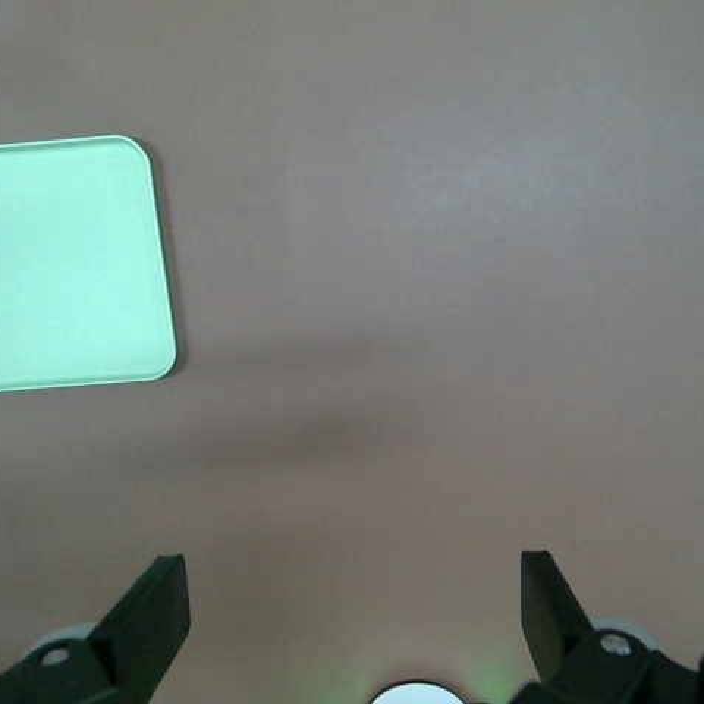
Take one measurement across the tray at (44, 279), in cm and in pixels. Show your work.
True size ≈ 26.5 cm
Opposite edges: (31, 144), (48, 386)
Size in the image = √((48 − 31)² + (386 − 144)²) = 243 px
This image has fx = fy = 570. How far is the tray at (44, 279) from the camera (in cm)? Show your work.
Distance = focal length × true size / size in the image = 570 × 26.5 / 243 = 62.2 cm
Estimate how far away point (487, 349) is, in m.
0.637
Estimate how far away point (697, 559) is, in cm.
67.7
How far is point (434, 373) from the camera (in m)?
0.643
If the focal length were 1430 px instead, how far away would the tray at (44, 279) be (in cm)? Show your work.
Distance = focal length × true size / size in the image = 1430 × 26.5 / 243 = 155.9 cm
